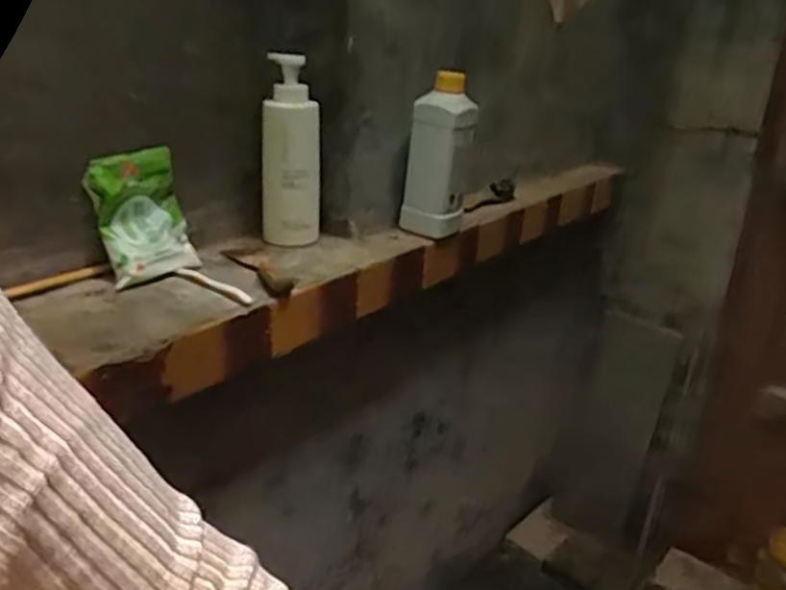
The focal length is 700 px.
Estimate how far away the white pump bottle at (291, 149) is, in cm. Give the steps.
Endpoints: (291, 53), (291, 247)
True size ≈ 27.3 cm
Size in the image = 247 - 53 = 194 px
Depth = focal length · true size / size in the image = 700 · 27.3 / 194 = 98.5 cm
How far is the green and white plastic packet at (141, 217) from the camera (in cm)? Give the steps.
Endpoints: (121, 153), (157, 277)
True size ≈ 15.9 cm
Size in the image = √((157 - 121)² + (277 - 153)²) = 129 px
Depth = focal length · true size / size in the image = 700 · 15.9 / 129 = 86.3 cm
